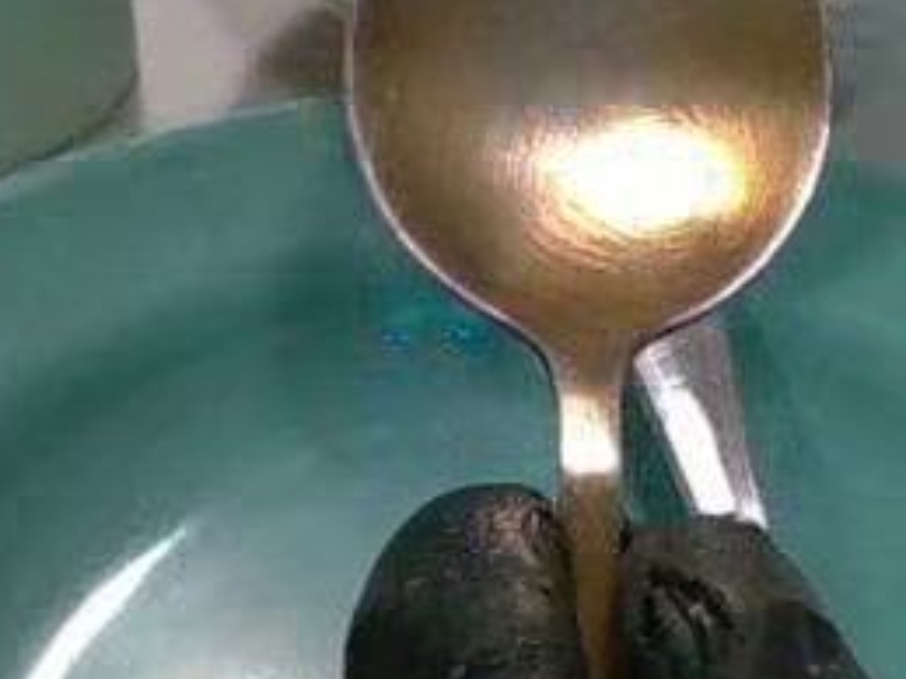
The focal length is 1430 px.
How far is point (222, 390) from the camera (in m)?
0.207
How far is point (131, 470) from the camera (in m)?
0.200
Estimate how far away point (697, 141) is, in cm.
12.1
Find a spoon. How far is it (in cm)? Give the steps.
Location: (585, 36)
Endpoints: (440, 275), (826, 103)
Apparent size = √((826 - 440)² + (275 - 103)²) = 423 px
True size ≈ 3.6 cm
Distance = focal length · true size / apparent size = 1430 · 3.6 / 423 = 12.2 cm
